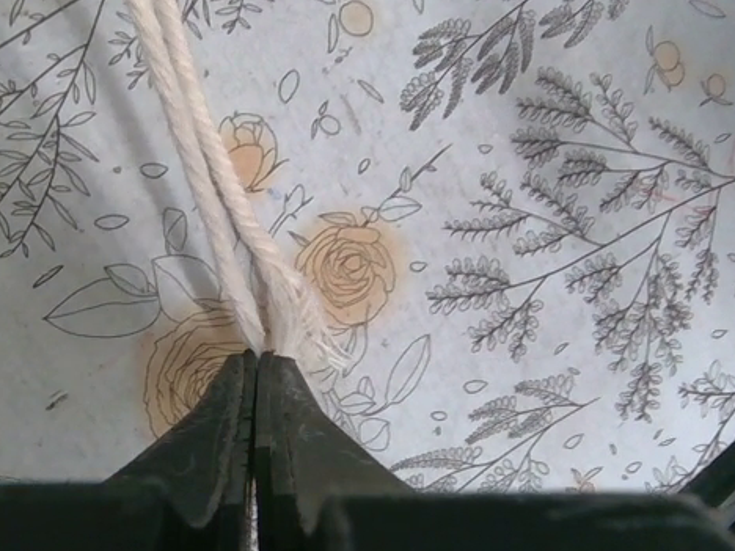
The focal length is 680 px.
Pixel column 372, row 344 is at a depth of 0.176 m.
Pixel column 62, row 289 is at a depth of 0.145 m.
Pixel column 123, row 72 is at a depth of 0.150 m.
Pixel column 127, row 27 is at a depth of 0.150 m.
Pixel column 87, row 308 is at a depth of 0.147 m.
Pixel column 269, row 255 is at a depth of 0.162 m.
